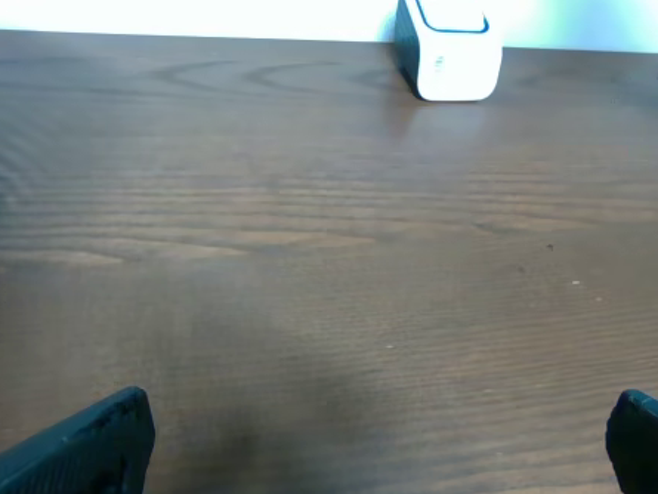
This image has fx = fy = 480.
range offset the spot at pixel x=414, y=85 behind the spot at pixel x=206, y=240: 18.7 cm
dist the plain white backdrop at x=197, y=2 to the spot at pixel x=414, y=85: 25.2 cm
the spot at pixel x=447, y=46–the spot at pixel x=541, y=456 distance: 36.5 cm
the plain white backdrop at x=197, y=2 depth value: 53.3 cm
